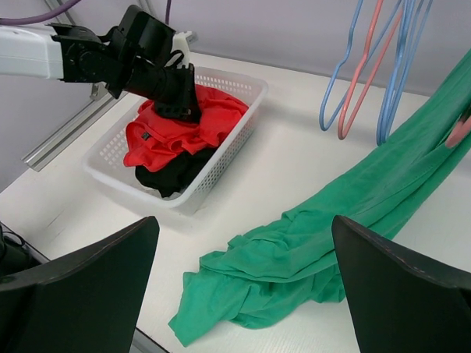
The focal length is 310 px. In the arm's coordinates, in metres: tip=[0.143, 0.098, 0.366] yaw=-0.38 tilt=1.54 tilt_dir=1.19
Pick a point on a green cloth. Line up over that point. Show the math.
Green cloth: pixel (277, 266)
Where the gripper would land: (288, 352)
Gap right in the image ~ 0.000 m
Gap up in the image ~ 0.085 m
Image right, in the arm's axes = (cos(yaw), sin(yaw)) = (cos(-0.38), sin(-0.38)) = (0.929, -0.371)
Image up, in the arm's axes = (-sin(yaw), cos(yaw)) = (0.371, 0.929)
Move = gap right * image right + gap up * image up = 0.000 * (0.929, -0.371) + 0.085 * (0.371, 0.929) = (0.032, 0.079) m
Target = tip + move = (0.143, 0.098) + (0.032, 0.079) = (0.175, 0.177) m
Length of the move = sqrt(0.032**2 + 0.079**2) = 0.085 m
Already lined up (within 0.02 m)? 0.085 >= 0.02, so no
